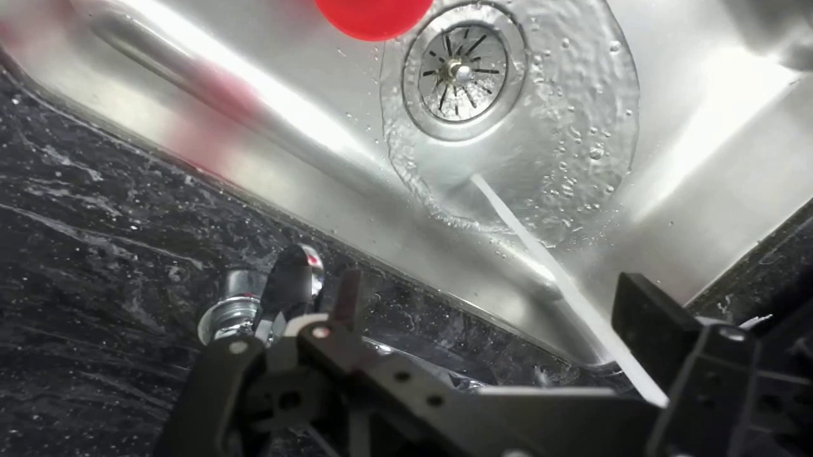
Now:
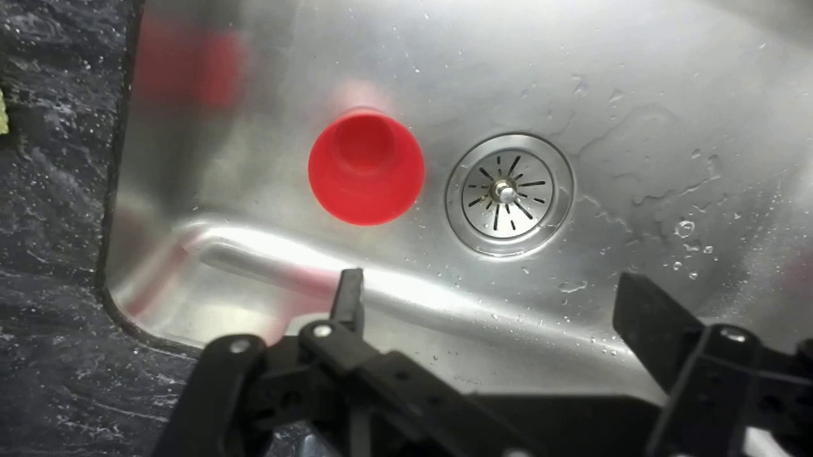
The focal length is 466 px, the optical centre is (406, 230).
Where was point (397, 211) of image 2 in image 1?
[390, 33]
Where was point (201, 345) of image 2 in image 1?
[117, 122]
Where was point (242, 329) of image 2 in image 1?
[165, 125]
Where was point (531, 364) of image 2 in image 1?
[438, 252]
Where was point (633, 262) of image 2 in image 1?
[543, 174]
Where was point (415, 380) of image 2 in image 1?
on the gripper
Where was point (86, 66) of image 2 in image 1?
out of view
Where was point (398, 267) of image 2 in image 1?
[334, 122]
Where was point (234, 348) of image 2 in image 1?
on the gripper
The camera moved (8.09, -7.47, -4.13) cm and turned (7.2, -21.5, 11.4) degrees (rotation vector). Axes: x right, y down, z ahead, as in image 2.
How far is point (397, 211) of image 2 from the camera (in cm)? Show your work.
Match in image 1: (390, 33)
Lens distortion: small
Corrected for the turn = (390, 33) rotated by (-7.2, 21.5, -11.4) degrees = (533, 82)
Disparity in x = 533 - 397 = 136 px
Pixels from centre = 533 - 406 = 127 px
Depth = (focal length · move right - pixels from centre · move ahead) / disparity = (466 · 8.09 - 127 · (-4.13)) / 136 = (3769.94 - (-524.51)) / 136 = 4294.45 / 136 = 31.6 cm
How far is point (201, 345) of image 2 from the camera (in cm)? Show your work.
Match in image 1: (117, 122)
Lens distortion: small
Corrected for the turn = (117, 122) rotated by (-7.2, 21.5, -11.4) degrees = (315, 227)
Disparity in y = 227 - 345 = -118 px
Pixels from centre = 227 - 230 = -3 px
Depth = (focal length · move down - pixels from centre · move ahead) / disparity = (466 · (-7.47) - (-3) · (-4.13)) / (-118) = (-3481.02 - 12.39) / (-118) = -3493.41 / (-118) = 29.6 cm
